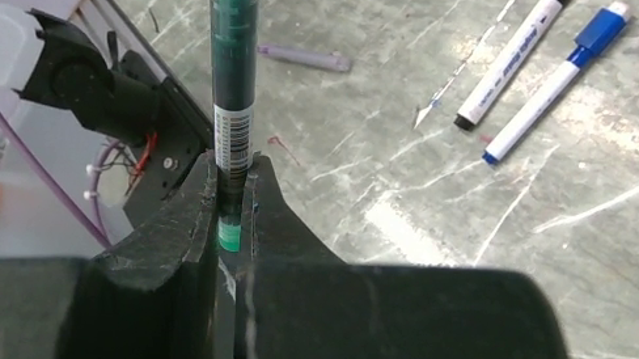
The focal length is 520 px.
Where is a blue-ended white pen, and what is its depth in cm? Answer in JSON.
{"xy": [605, 26], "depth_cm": 27.4}
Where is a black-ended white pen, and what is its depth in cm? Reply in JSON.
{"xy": [547, 8], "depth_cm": 29.9}
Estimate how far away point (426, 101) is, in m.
0.344
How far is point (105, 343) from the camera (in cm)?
4.2
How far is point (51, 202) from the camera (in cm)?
62.0
